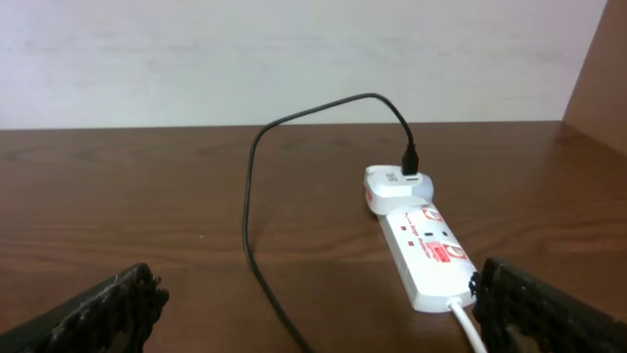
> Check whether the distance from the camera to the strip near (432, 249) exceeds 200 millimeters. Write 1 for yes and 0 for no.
1
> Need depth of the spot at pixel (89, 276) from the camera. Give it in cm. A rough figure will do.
30 centimeters
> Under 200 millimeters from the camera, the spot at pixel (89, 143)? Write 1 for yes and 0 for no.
0
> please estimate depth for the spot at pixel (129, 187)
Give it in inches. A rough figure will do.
17 inches
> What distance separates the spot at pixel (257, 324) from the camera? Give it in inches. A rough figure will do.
10 inches
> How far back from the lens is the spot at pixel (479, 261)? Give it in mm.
320 millimeters
